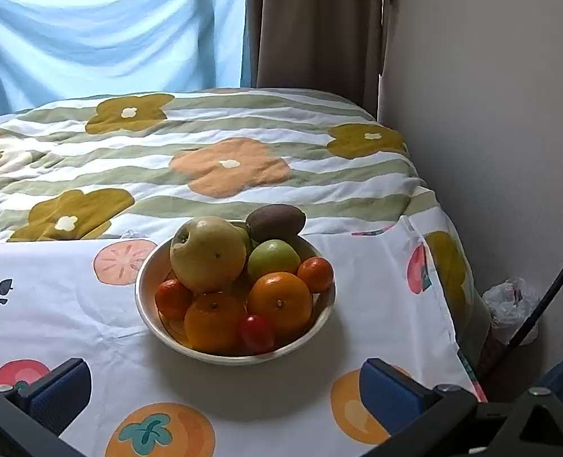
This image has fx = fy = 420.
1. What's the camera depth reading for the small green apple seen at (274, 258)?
42.6 centimetres
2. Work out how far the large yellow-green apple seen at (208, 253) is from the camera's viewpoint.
37.2 centimetres
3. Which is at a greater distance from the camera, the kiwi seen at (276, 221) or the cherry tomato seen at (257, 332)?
The kiwi
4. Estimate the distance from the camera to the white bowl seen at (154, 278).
43.6 centimetres
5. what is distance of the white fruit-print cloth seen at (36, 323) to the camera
39.3 centimetres
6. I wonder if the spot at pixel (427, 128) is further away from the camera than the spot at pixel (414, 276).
Yep
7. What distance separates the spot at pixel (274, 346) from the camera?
36.2 centimetres
